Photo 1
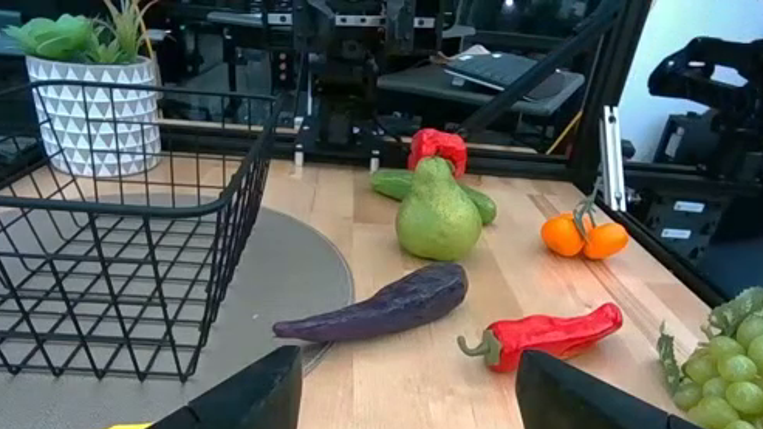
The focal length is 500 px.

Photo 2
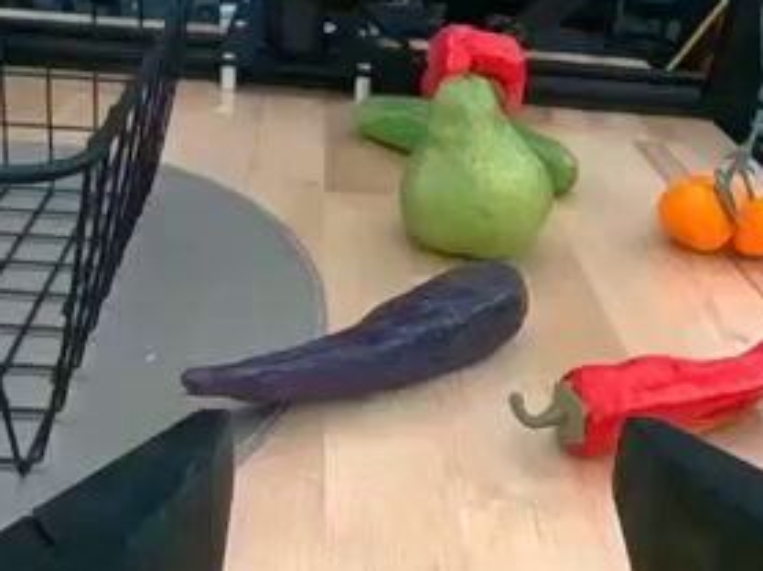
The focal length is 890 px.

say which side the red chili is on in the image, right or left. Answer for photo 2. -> Right
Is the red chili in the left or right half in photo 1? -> Right
